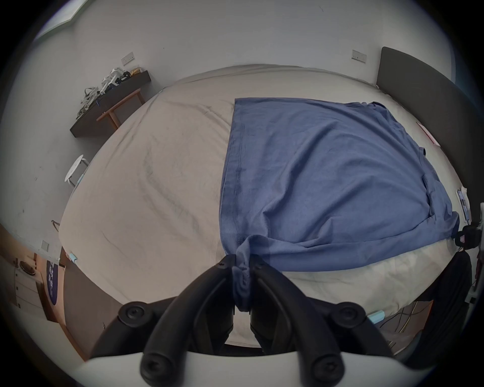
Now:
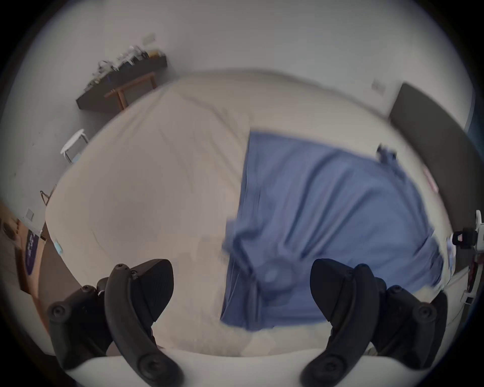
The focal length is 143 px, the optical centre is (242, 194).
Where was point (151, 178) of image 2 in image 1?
[149, 176]
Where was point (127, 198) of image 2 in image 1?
[130, 199]
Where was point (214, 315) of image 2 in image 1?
hidden
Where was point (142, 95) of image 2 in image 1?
[133, 112]
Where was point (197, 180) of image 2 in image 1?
[188, 168]
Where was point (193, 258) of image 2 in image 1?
[190, 236]
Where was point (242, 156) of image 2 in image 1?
[228, 139]
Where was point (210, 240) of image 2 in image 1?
[204, 216]
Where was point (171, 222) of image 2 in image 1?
[168, 208]
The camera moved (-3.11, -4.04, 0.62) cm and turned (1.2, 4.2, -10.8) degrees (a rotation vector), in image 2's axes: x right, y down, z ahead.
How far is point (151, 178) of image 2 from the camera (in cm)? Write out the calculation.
In image 1: (149, 176)
Lens distortion: too large to triangulate
Estimated depth: about 25.1 cm
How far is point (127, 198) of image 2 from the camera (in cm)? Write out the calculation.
In image 1: (130, 199)
Lens distortion: too large to triangulate
Estimated depth: about 22.2 cm
